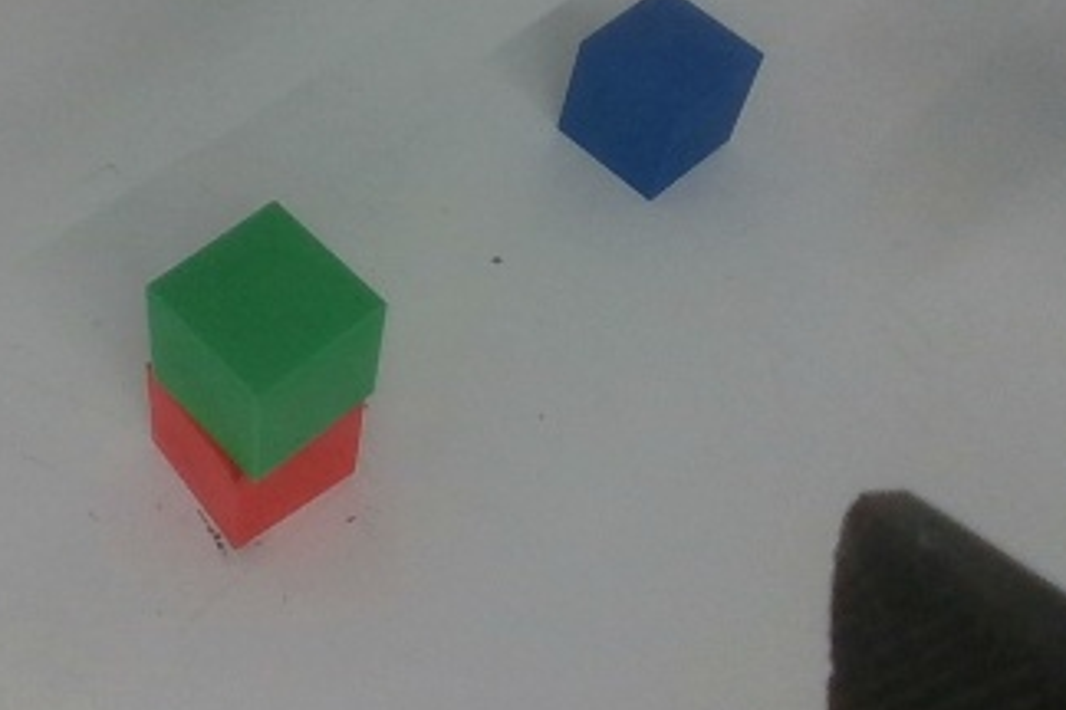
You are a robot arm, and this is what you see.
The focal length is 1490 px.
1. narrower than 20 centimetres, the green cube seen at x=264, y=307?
yes
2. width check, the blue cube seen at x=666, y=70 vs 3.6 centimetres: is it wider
yes
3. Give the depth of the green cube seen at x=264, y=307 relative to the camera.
42.2 centimetres
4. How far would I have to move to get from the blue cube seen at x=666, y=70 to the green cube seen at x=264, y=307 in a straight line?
20.8 centimetres
